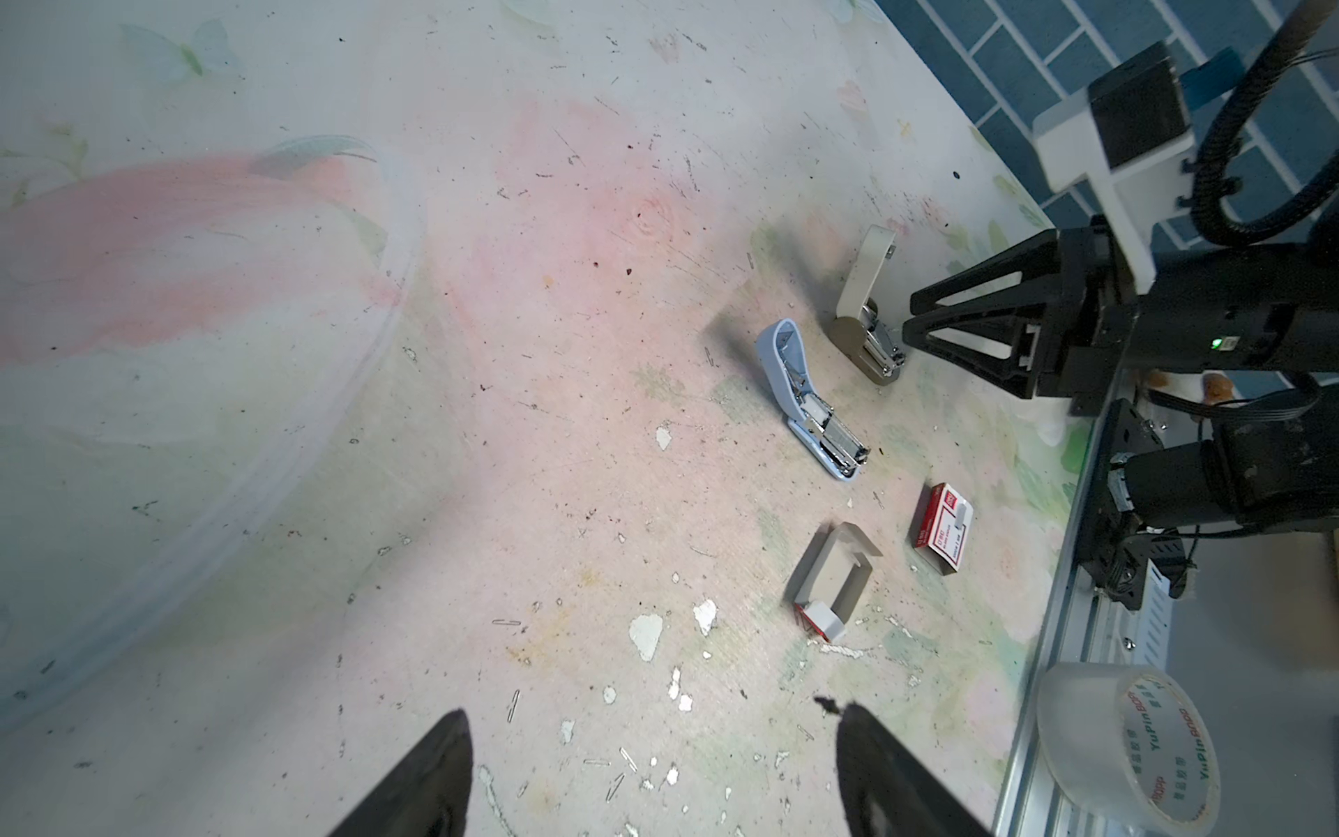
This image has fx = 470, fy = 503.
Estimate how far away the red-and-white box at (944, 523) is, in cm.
34.2
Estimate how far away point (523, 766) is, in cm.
20.5
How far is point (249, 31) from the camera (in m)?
0.240
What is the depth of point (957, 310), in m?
0.285
